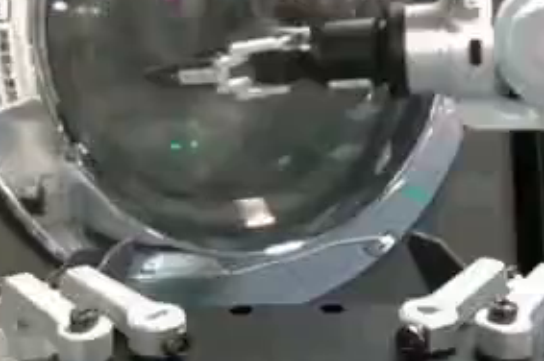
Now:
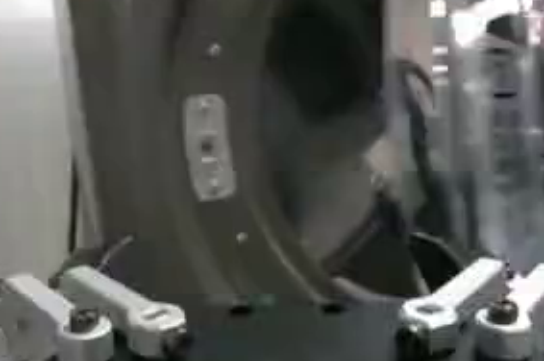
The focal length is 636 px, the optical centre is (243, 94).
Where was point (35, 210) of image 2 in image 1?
out of view
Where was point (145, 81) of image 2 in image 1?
out of view
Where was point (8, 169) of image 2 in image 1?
out of view
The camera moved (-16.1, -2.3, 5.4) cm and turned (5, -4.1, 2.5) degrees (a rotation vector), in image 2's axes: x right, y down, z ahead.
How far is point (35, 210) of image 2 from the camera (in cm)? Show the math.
Match in image 1: out of view, so can't triangulate
Depth ≈ 128.5 cm
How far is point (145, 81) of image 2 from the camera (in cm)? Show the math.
Match in image 1: out of view, so can't triangulate
Depth ≈ 49.4 cm
